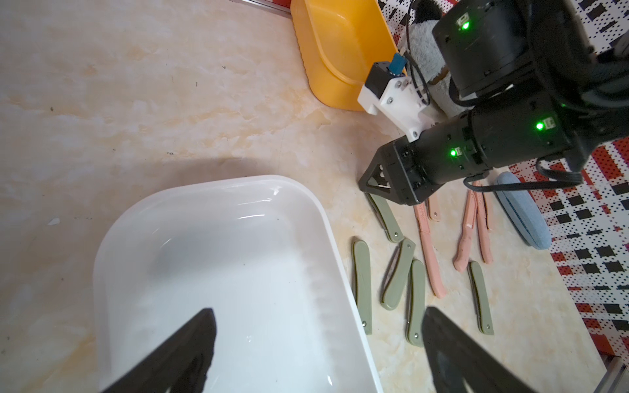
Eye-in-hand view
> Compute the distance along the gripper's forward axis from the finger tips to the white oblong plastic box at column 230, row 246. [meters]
0.115 m.
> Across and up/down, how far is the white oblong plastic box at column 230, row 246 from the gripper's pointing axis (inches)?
Left by 3.4 in and down by 2.3 in.
